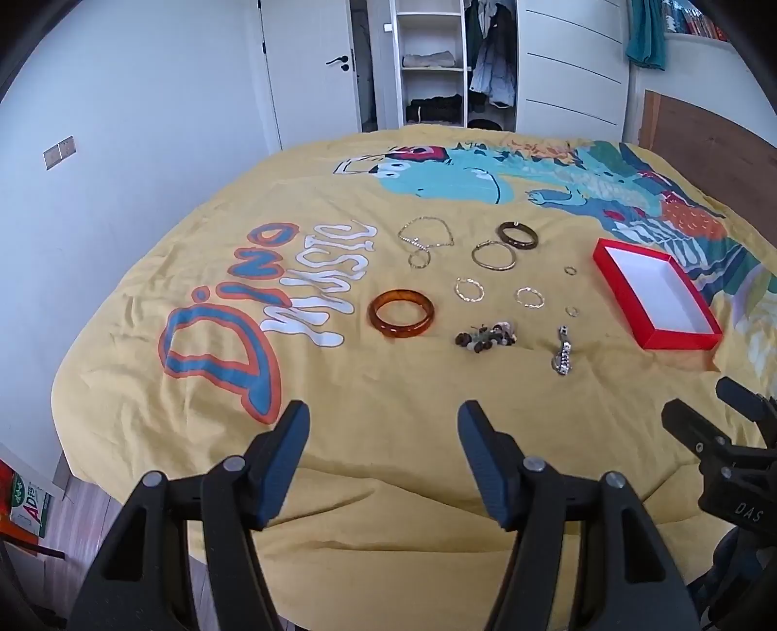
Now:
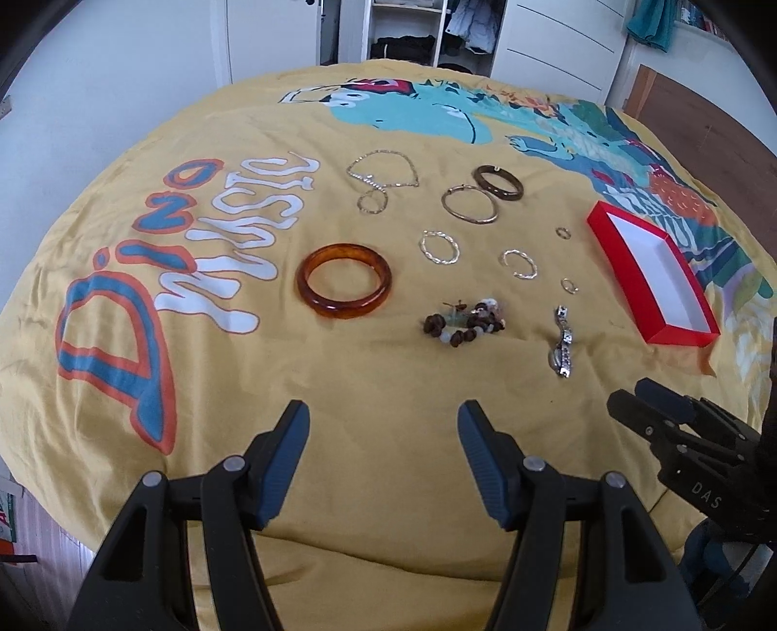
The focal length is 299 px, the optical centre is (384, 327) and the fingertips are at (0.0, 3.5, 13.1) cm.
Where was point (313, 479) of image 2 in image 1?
[379, 436]
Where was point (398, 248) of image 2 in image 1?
[439, 292]
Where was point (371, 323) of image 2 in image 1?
[420, 340]
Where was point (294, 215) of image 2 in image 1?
[362, 270]
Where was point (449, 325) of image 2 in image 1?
[474, 340]
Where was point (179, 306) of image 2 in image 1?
[282, 328]
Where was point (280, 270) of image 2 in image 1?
[356, 307]
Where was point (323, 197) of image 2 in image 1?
[382, 256]
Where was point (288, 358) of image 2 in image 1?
[364, 362]
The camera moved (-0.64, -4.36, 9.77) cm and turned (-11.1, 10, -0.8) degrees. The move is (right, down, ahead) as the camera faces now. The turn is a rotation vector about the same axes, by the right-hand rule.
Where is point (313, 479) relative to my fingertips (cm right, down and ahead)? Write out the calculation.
In image 1: (379, 436)
Lens distortion: too large to triangulate
Depth by eye ≈ 15.1 cm
Right of the camera ≈ -4.0 cm
Down from the camera ≈ 8.7 cm
Offset = (right, down, depth) - fingertips = (-4.0, 8.7, 15.1) - (0.0, 3.5, 13.1) = (-4.0, 5.2, 2.0) cm
Would the fingertips close on that exact spot? no
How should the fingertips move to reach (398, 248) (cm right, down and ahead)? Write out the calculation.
In image 1: (439, 292)
Lens distortion: small
With the camera's turn undone = (439, 292) rotated by (11.1, -10, 0.8) degrees = (388, 233)
Shift in y = 233 - 248 = -15 px
Pixels from centre = 233 - 327 = -94 px
Depth = (focal length × move down - pixels from centre × move ahead) / shift = (299 × (-4.36) - (-94) × 9.77) / (-15) = (-1303.64 - (-918.38)) / (-15) = -385.26 / (-15) = 25.7 cm
Right of the camera ≈ 1.2 cm
Down from the camera ≈ -7.0 cm
Offset = (right, down, depth) - fingertips = (1.2, -7.0, 25.7) - (0.0, 3.5, 13.1) = (1.2, -10.5, 12.6) cm
Would the fingertips close on that exact spot? no
